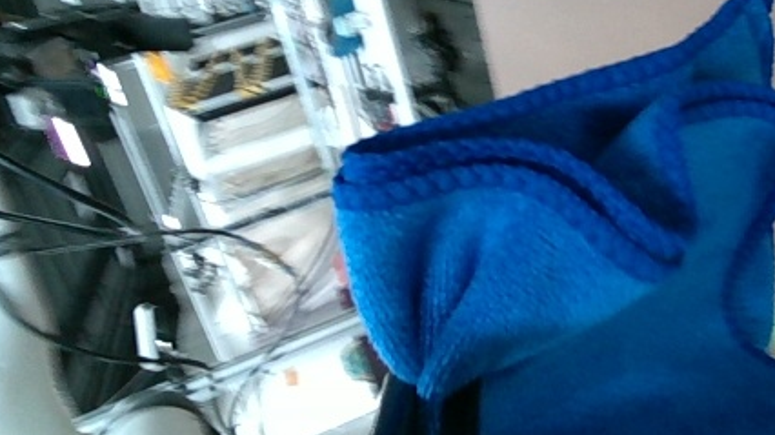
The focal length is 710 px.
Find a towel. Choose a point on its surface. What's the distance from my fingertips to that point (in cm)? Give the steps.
Where the fingertips would meet: at (433, 410), depth ≈ 16.4 cm
Towel: at (557, 242), depth ≈ 13.4 cm
Forward = object depth - fingertip depth = 13.4 - 16.4 = -3.0 cm
Right of the fingertips ≈ 2.6 cm
Down from the fingertips ≈ -4.3 cm
Total distance = √(forward² + right² + down²) = √((-3.0)² + 2.6² + (-4.3)²) = 5.9 cm
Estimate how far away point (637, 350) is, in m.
0.154
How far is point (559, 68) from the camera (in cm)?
106.5
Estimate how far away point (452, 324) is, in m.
0.137
